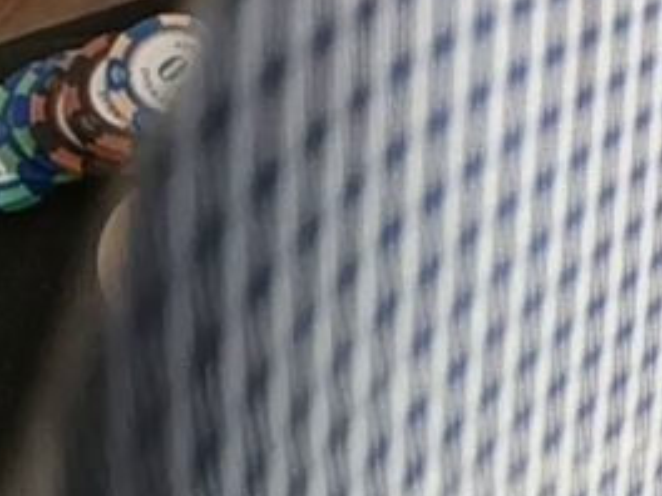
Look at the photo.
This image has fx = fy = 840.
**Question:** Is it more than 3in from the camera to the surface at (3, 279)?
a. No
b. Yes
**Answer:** b.

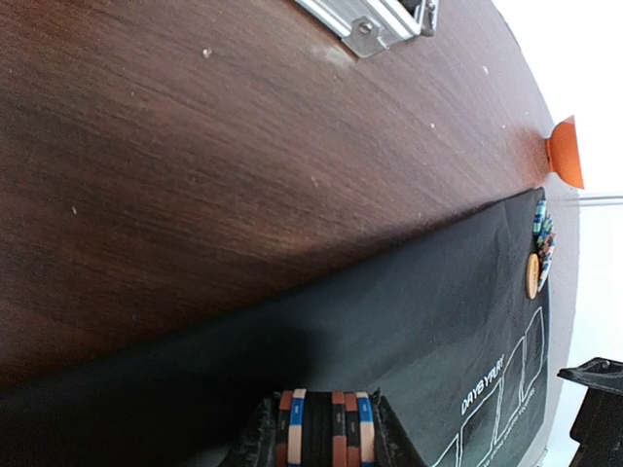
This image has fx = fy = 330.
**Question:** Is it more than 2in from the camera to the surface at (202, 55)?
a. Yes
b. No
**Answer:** a.

